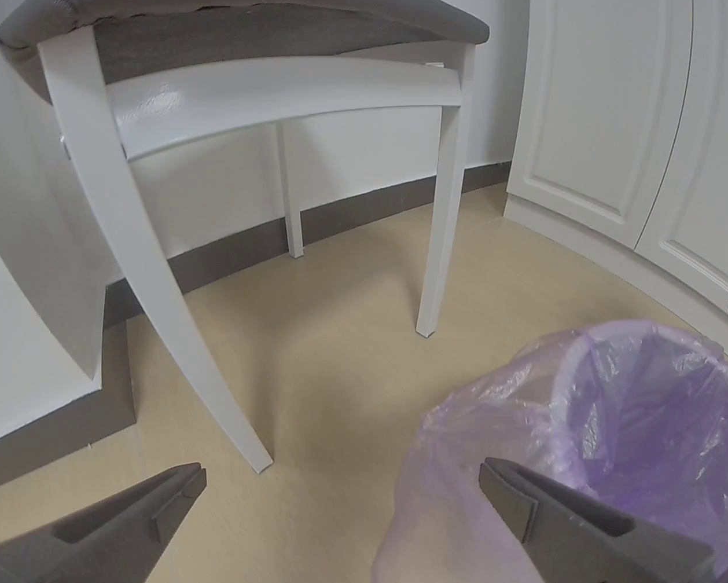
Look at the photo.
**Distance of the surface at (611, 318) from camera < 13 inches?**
no

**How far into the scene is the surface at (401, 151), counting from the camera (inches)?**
around 31.7 inches

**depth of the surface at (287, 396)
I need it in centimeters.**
around 40.2 centimeters

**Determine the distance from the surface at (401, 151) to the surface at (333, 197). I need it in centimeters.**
around 24.9 centimeters

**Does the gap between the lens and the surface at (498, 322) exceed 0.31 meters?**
yes

